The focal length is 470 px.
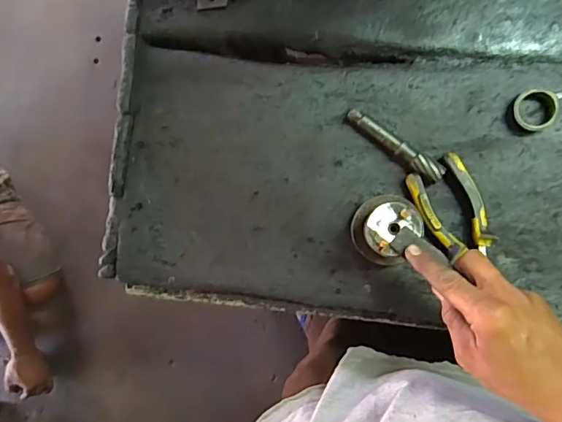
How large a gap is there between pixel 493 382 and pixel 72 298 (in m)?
1.396

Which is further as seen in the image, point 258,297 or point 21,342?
point 21,342

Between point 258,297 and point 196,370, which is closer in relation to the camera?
point 258,297

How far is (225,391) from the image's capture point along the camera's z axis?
4.482ft

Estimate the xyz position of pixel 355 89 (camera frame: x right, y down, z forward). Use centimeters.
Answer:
(8.1, -13.3, 51.8)

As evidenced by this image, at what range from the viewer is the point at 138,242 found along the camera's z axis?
0.534m

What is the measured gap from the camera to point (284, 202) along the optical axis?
0.531 meters

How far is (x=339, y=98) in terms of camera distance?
51.9 cm

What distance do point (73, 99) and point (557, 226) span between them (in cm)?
145.6

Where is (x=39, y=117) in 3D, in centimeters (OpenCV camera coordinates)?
(-77.0, -29.7, 150.6)

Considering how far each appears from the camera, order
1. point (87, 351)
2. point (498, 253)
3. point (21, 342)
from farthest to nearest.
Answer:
point (87, 351) > point (21, 342) > point (498, 253)

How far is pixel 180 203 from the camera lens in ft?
1.771

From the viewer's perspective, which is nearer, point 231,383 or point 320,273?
point 320,273

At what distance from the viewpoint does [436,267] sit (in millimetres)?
399

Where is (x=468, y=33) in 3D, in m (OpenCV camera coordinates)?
(0.198, -0.187, 0.499)

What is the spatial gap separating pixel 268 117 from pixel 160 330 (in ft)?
3.541

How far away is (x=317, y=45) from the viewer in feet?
1.747

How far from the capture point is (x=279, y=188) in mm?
531

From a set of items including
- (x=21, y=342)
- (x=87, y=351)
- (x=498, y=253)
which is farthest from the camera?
(x=87, y=351)

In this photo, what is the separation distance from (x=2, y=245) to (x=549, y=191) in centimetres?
132.3

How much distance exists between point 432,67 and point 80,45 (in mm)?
1336

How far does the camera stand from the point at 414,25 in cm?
50.6

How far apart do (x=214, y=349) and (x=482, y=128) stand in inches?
42.72
